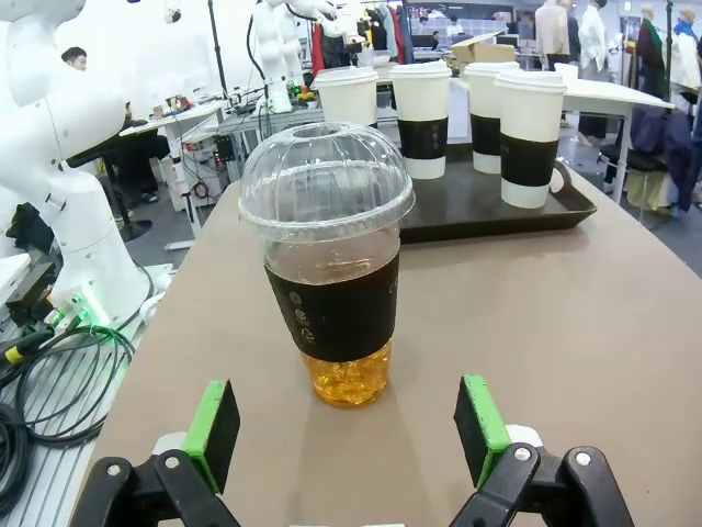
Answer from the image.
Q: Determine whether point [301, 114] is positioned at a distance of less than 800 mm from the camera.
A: nope
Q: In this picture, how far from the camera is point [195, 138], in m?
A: 2.570
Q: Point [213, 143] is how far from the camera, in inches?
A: 106.2
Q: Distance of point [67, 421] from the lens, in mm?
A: 427
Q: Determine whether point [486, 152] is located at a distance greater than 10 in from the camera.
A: yep
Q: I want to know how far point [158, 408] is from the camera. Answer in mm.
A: 273
